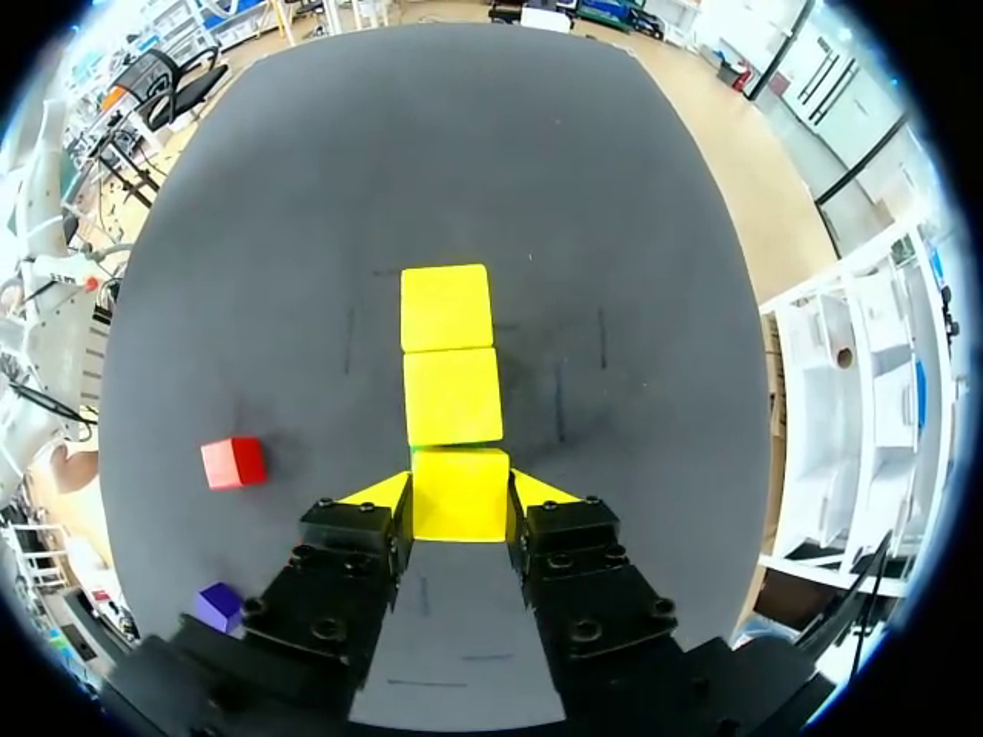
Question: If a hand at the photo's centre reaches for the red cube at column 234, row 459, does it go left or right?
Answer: left

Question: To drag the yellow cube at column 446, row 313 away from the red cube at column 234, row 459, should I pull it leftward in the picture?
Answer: no

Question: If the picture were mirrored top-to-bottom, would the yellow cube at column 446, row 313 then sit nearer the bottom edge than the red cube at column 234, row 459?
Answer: yes

